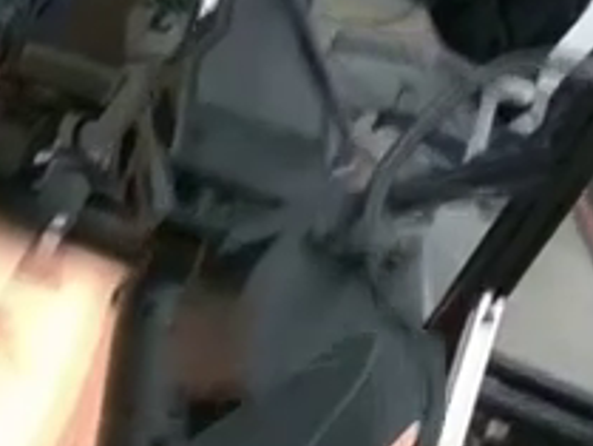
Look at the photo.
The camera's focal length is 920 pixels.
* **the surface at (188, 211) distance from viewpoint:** 32 centimeters
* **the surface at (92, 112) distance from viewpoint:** 69 centimeters
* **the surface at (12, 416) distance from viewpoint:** 57 centimeters
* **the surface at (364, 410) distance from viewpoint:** 9 centimeters
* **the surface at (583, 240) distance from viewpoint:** 367 centimeters
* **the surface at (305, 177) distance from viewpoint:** 35 centimeters
